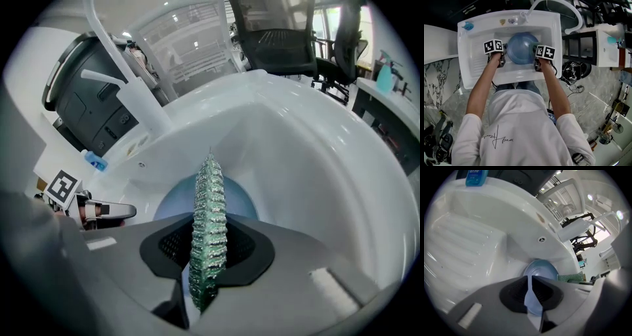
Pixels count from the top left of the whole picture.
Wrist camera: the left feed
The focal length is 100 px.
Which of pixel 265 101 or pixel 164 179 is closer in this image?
pixel 265 101

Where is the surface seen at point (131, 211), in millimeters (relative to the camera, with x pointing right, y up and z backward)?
(-168, -99, -166)

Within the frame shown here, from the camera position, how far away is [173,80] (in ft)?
1.386

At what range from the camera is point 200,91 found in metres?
0.193

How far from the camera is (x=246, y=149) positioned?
0.195m

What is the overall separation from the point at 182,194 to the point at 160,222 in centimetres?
17.7

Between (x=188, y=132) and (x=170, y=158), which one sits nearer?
(x=188, y=132)

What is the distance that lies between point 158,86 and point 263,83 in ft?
1.886

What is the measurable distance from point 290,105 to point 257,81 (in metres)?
0.109

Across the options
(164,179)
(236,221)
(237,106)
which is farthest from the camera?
(164,179)

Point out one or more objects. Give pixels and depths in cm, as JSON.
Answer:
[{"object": "scrubber", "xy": [209, 207], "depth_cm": 7.8}]

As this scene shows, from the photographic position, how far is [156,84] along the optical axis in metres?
0.429

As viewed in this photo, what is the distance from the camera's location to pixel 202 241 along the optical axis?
6.4cm

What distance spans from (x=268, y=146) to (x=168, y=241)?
0.533 ft

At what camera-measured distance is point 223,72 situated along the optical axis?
0.436m

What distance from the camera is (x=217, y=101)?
16.8 cm

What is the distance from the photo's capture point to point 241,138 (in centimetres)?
17.9

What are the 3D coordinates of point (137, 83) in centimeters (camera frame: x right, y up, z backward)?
(-12.2, 13.5, -11.4)
